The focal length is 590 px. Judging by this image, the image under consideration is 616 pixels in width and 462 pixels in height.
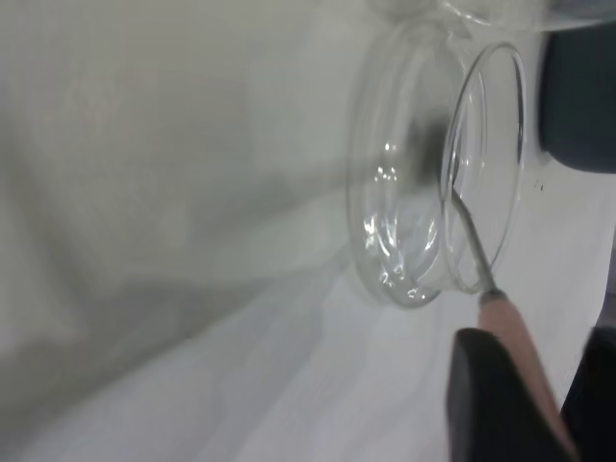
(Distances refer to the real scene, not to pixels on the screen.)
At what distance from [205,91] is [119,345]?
0.05 metres

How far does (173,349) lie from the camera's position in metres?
0.12

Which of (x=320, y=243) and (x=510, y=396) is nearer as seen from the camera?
(x=510, y=396)

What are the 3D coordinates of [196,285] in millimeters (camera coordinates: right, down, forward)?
(-24, 10, 119)

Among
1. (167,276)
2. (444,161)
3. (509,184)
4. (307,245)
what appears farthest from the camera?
(509,184)

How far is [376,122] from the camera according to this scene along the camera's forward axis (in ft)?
0.56

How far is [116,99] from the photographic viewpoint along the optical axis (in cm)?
9.6

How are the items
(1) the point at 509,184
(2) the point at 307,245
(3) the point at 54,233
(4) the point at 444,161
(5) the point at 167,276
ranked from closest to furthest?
(3) the point at 54,233
(5) the point at 167,276
(2) the point at 307,245
(4) the point at 444,161
(1) the point at 509,184

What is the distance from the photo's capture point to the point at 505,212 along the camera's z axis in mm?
299

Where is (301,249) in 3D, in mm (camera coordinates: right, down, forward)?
(-3, 3, 150)

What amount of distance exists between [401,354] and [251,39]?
13.8 cm

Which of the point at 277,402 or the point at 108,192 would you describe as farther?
the point at 277,402

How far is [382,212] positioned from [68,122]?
0.363 feet

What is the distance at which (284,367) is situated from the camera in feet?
0.50

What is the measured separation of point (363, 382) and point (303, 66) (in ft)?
0.35

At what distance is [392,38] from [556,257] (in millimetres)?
321

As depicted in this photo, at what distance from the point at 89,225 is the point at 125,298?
0.62 inches

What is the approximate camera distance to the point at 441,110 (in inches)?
8.13

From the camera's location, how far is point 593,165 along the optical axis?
316 mm

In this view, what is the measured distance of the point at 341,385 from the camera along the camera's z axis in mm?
182

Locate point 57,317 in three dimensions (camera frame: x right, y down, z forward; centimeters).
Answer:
(-4.0, 1.3, 9.3)

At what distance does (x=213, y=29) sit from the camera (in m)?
0.11
